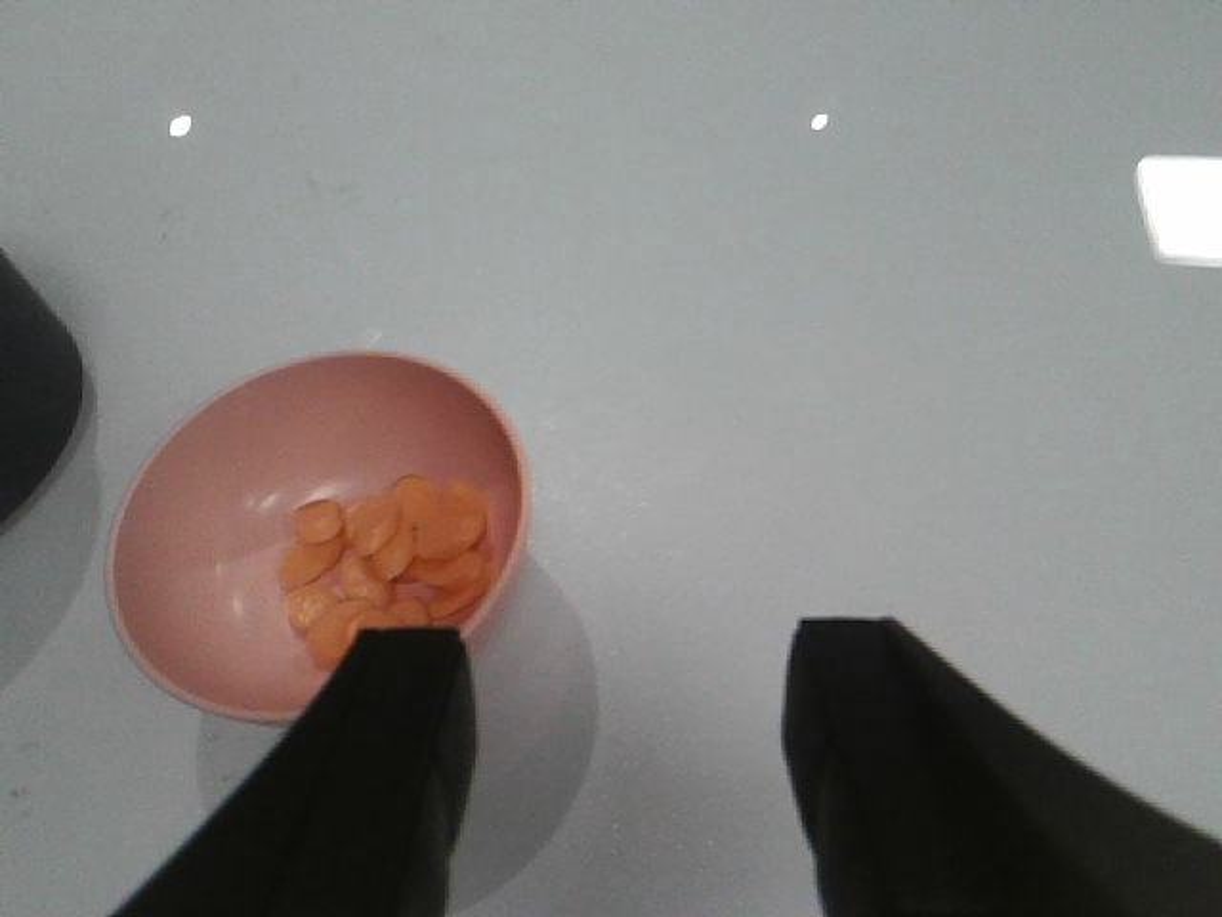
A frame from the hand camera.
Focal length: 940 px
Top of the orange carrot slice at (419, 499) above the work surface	0.023 metres.
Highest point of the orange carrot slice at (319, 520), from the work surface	0.026 metres.
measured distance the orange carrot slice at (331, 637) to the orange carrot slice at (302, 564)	0.031 metres.
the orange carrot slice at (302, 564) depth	0.329 metres.
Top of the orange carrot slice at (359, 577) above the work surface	0.021 metres.
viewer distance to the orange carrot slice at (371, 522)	0.336 metres.
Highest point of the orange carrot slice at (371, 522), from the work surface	0.025 metres.
